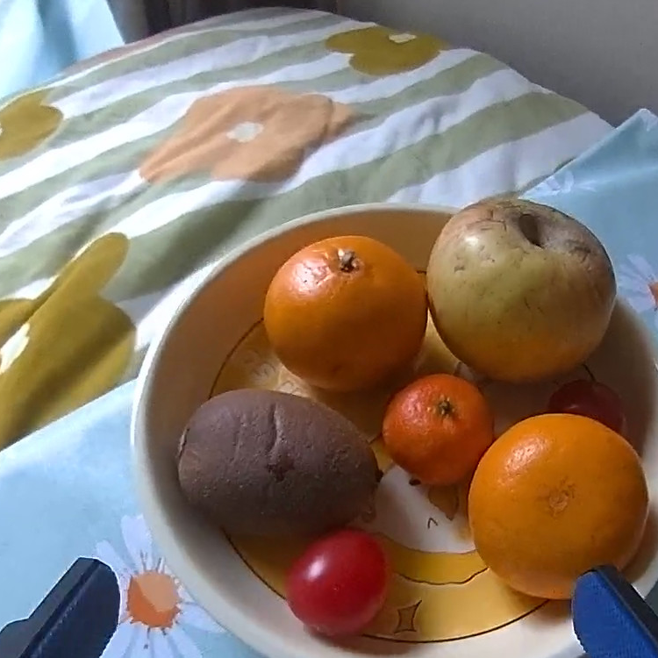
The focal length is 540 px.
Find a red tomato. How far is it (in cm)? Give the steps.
Location: (337, 581)
Opposite edges: (302, 622), (382, 543)
Apparent size = sqrt((382 - 302)^2 + (622 - 543)^2) = 112 px
Physical size: about 3.3 cm
Depth = focal length * physical size / apparent size = 540 * 3.3 / 112 = 15.9 cm
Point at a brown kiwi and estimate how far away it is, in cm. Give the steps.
Location: (274, 462)
Opposite edges: (176, 459), (378, 470)
Apparent size = sqrt((378 - 176)^2 + (470 - 459)^2) = 202 px
Physical size: about 6.3 cm
Depth = focal length * physical size / apparent size = 540 * 6.3 / 202 = 16.8 cm
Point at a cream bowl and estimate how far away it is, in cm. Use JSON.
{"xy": [195, 576], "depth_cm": 14.4}
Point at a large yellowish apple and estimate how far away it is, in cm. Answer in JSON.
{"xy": [519, 296], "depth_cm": 16.2}
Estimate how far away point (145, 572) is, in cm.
17.9
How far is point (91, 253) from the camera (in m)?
0.491
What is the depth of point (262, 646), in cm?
13.4
